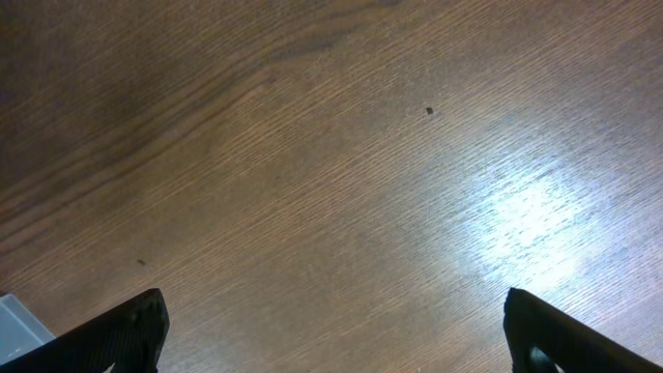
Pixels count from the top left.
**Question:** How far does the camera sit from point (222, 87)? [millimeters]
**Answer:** 214 mm

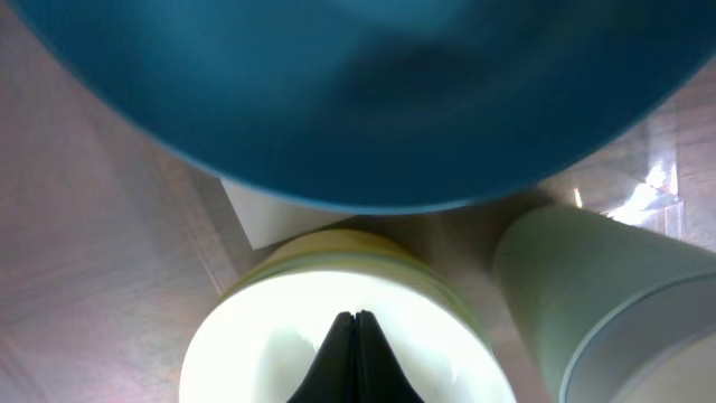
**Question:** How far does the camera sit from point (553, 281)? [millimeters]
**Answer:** 131 mm

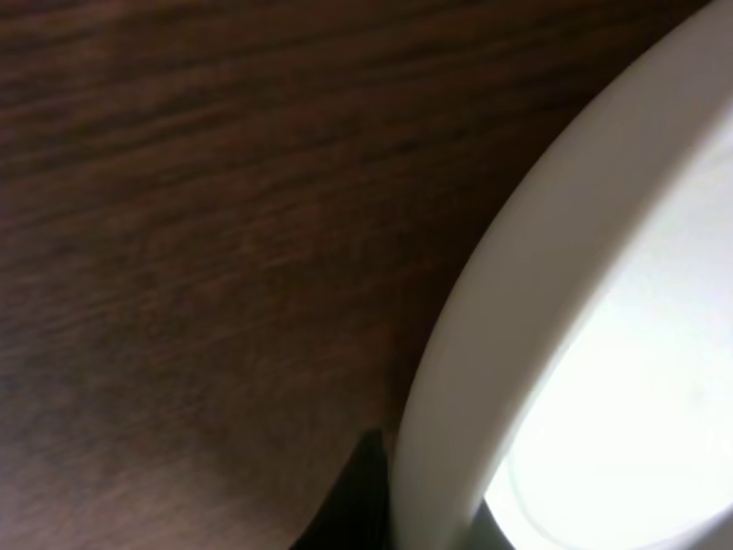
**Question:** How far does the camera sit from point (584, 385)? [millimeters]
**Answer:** 97 mm

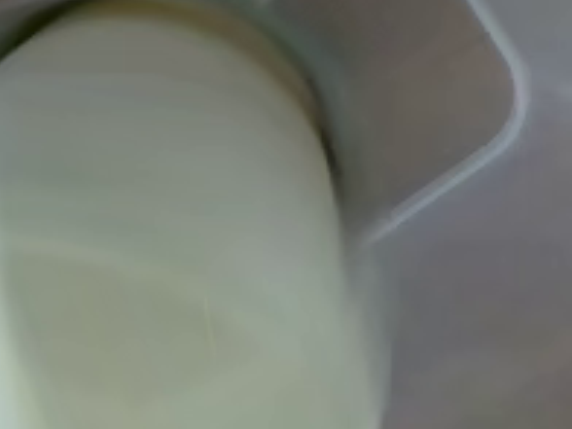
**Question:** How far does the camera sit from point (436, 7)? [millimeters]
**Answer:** 263 mm

